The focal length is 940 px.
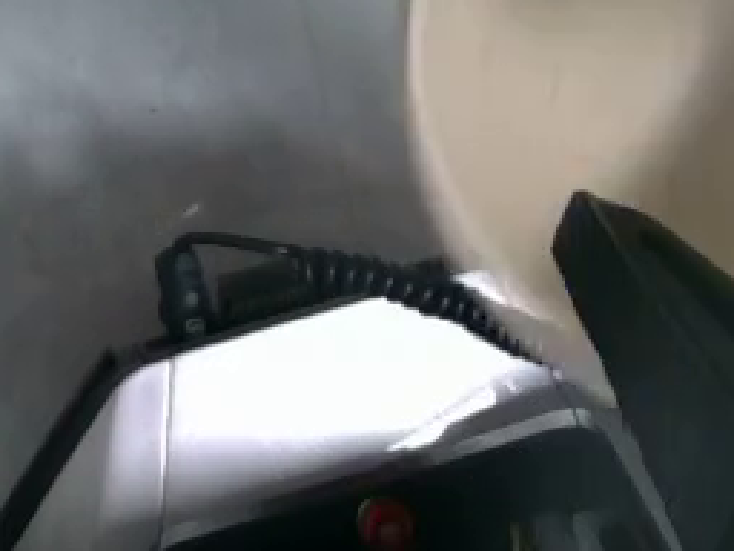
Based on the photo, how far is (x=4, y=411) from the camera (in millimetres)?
672

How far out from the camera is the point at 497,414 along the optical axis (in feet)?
1.727

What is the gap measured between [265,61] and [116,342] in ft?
0.794

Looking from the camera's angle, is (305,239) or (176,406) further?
(305,239)

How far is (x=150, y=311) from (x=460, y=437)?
0.282 metres

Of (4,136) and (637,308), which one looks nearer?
(637,308)

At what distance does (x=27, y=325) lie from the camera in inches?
26.42

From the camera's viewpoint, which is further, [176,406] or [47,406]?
[47,406]

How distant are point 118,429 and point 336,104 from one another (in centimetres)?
35.8

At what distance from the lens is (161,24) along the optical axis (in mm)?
680

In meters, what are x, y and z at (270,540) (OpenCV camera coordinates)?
(-0.052, 0.140, 0.494)

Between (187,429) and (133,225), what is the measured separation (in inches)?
10.41

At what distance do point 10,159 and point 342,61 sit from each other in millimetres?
264

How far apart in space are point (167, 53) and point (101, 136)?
8.0 cm

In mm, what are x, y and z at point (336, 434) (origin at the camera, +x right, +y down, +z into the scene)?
(-18, 83, 497)

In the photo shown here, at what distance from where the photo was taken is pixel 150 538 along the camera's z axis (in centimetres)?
46.9

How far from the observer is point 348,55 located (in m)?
0.728

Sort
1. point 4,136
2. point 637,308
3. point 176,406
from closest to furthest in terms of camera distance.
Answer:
1. point 637,308
2. point 176,406
3. point 4,136

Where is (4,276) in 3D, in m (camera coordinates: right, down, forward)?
(-0.270, 0.001, 0.661)

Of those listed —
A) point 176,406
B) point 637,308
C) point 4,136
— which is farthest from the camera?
point 4,136

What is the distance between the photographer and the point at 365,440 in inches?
19.84

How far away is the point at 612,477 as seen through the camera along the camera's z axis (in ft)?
1.816

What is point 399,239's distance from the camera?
0.757 meters
